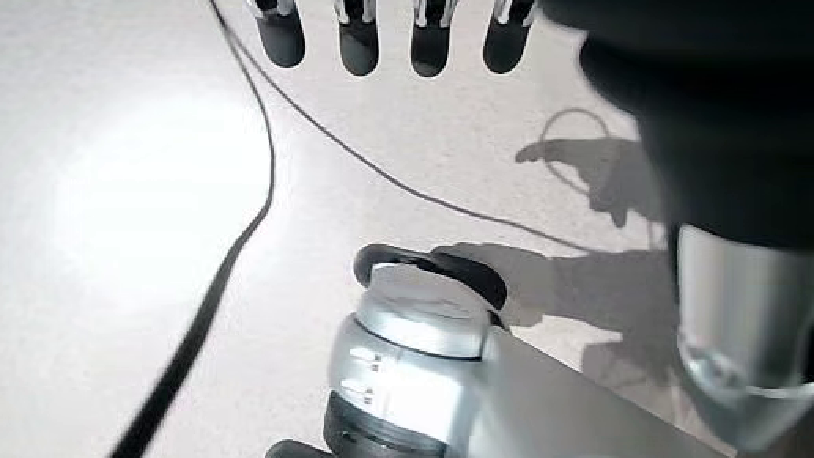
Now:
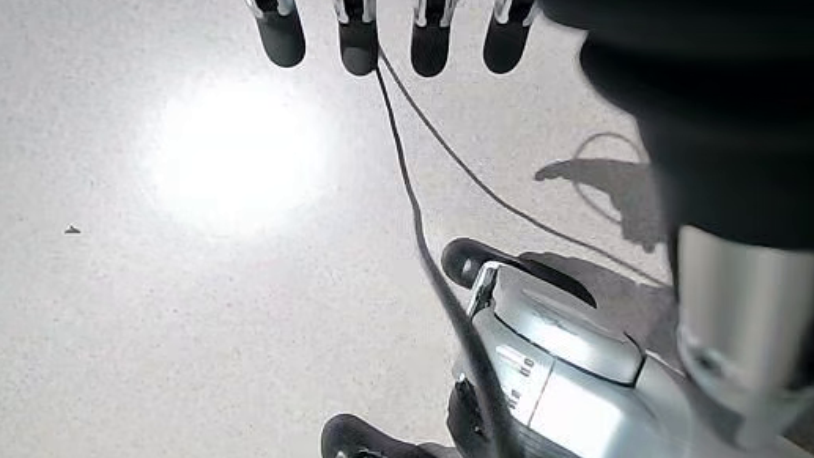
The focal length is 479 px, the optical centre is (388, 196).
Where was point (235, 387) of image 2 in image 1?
[165, 439]
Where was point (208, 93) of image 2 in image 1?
[88, 144]
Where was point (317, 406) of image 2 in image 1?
[252, 441]
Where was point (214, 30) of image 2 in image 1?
[85, 79]
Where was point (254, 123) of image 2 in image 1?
[141, 167]
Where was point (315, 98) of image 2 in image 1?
[202, 132]
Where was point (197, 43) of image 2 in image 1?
[68, 94]
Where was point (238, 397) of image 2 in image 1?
[170, 448]
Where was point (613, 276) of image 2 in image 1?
[517, 256]
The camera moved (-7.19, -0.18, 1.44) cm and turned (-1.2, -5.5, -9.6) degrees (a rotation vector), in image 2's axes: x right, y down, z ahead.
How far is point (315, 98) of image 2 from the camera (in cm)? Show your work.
Match in image 1: (202, 132)
Lens distortion: small
Without the rotation = (202, 132) rotated by (1.2, 5.5, 9.6) degrees = (266, 98)
Parallax in x = 266 − 315 = -49 px
Pixels from centre = 266 − 388 = -122 px
Depth = (focal length × move right − pixels from centre × move ahead) / parallax = (479 × (-7.19) − (-122) × 1.44) / (-49) = (-3444.01 − (-175.68)) / (-49) = -3268.33 / (-49) = 66.7 cm
